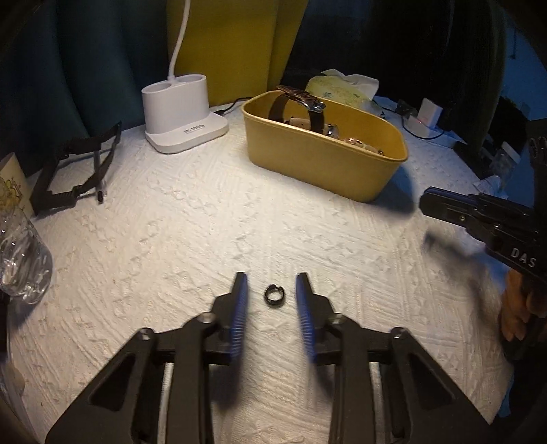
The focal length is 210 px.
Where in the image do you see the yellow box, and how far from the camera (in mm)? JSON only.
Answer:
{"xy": [321, 161], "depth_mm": 168}

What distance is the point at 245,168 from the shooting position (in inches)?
8.03

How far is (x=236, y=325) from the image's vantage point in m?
0.08

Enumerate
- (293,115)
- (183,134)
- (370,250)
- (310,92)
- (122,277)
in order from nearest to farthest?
(122,277) → (370,250) → (183,134) → (293,115) → (310,92)

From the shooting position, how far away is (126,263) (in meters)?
0.12

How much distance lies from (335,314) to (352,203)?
0.13 m

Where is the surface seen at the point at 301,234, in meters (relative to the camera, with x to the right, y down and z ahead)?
(0.023, 0.008, 0.157)

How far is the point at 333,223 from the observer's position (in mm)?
167

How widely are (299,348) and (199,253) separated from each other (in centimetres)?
8.9

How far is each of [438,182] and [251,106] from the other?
27.3cm

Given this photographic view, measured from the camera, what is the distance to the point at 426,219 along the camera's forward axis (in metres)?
0.18

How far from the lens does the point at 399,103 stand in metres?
0.41

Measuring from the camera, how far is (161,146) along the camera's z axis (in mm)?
207

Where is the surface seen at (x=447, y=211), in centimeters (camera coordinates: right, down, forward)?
(12.8, -0.9, 11.3)

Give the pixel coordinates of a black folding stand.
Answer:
(75, 167)

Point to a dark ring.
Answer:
(274, 294)

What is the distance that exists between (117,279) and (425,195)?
0.766ft

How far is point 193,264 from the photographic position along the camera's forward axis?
0.13 meters

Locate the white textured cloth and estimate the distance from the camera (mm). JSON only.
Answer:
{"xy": [191, 219], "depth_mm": 156}

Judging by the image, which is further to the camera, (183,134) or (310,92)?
(310,92)
